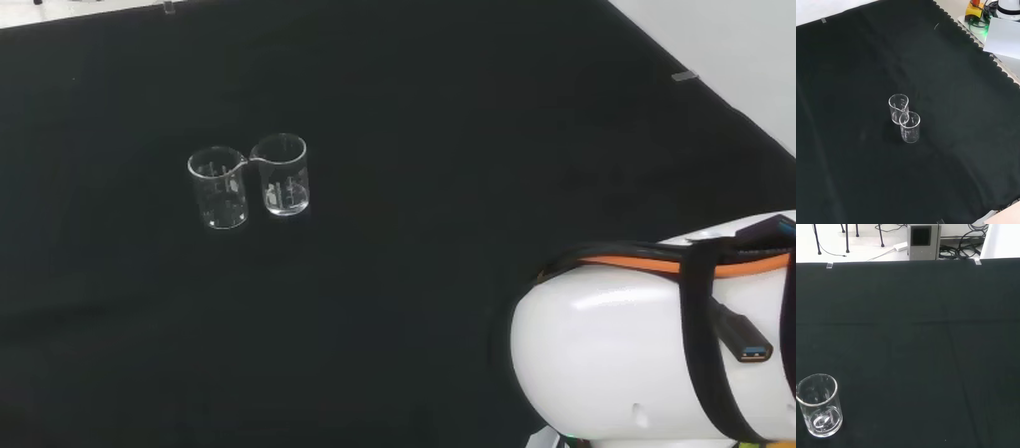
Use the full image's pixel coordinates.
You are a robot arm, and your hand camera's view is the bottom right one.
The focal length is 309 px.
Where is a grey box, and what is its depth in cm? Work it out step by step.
Position in the image: (922, 235)
Endpoints: (907, 236), (940, 236)
Apparent size = 940 - 907 = 33 px
True size ≈ 23.1 cm
Depth = focal length · true size / apparent size = 309 · 23.1 / 33 = 216.3 cm
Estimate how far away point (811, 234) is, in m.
2.87
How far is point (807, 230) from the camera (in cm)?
292.9
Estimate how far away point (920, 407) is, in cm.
60.0
